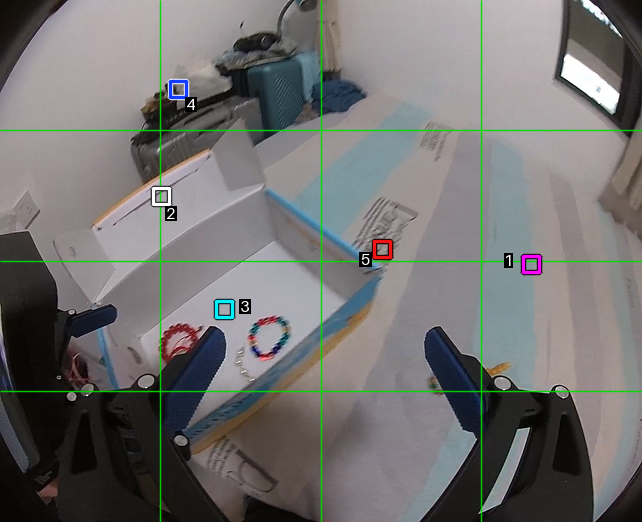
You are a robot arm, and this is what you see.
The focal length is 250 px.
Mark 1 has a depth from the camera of 457 millimetres.
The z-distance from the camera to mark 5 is 468 millimetres.
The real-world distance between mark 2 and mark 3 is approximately 316 millimetres.
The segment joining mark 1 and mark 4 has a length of 1119 millimetres.
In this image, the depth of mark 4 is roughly 530 millimetres.
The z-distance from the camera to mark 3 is 372 millimetres.
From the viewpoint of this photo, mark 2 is 454 millimetres away.
